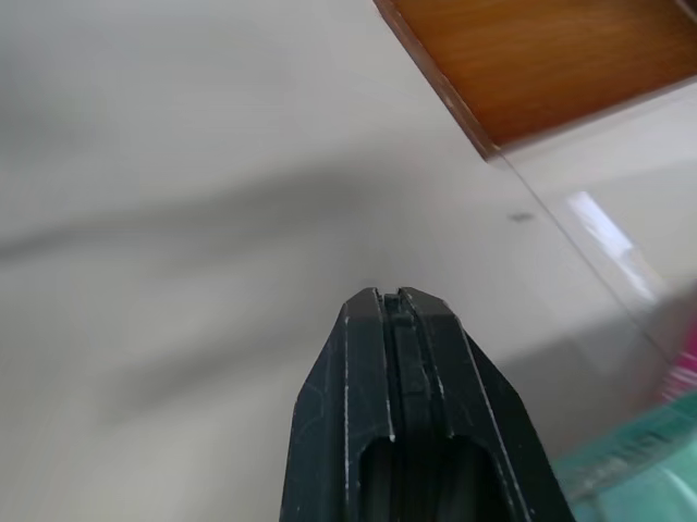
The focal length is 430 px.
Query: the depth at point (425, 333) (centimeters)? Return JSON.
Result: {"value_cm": 7.1}
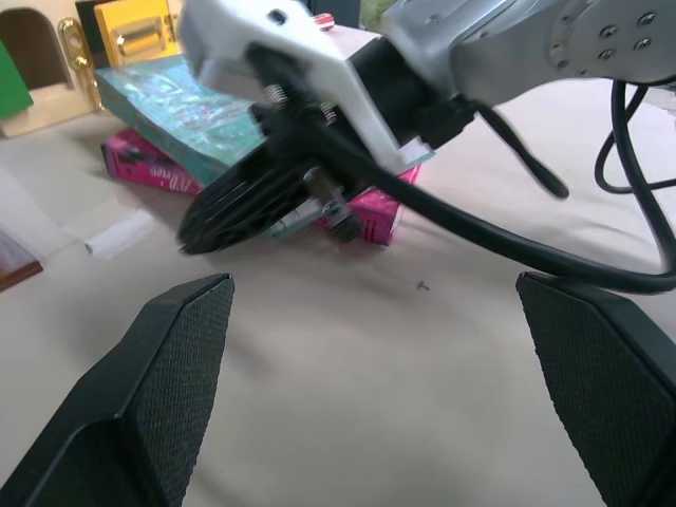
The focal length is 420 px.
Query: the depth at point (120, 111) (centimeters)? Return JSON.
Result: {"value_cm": 31.8}
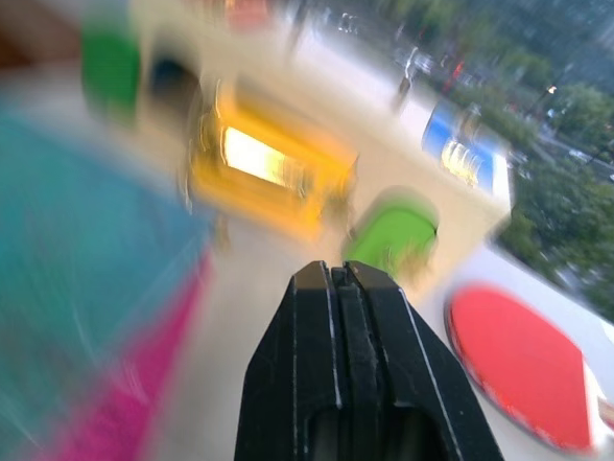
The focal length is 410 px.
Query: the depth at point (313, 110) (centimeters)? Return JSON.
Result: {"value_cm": 25.7}
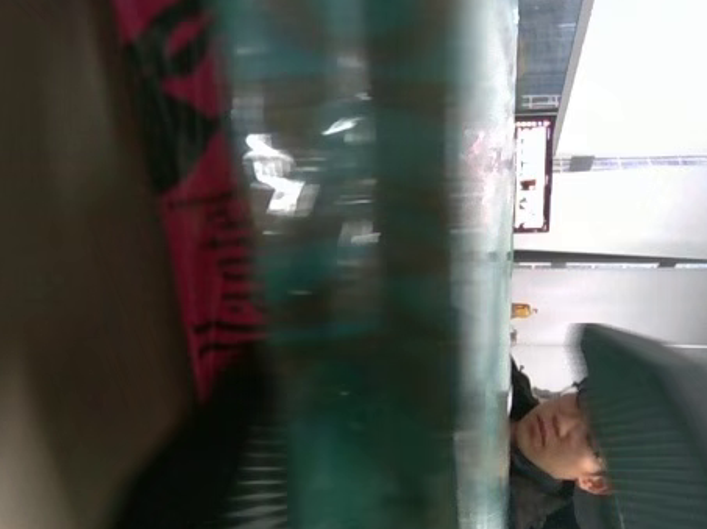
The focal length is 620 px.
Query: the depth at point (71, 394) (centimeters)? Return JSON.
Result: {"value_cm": 8.2}
